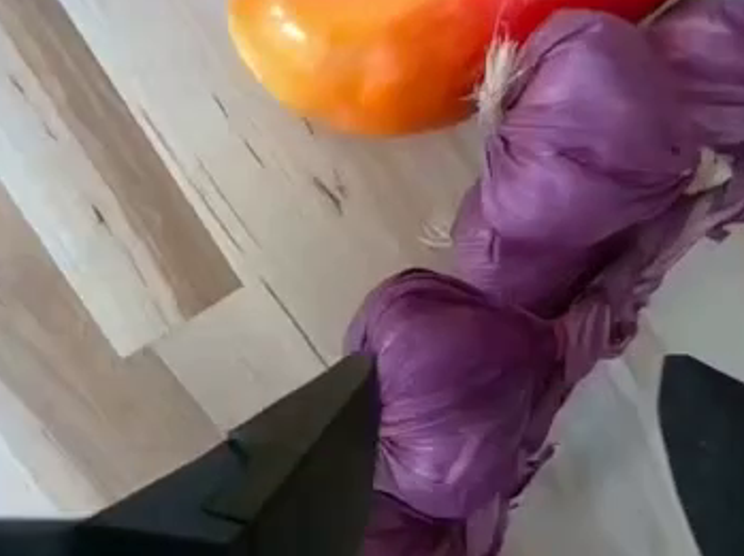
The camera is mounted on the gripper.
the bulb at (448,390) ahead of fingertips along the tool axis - 2.0 cm
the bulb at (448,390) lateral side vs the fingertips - left
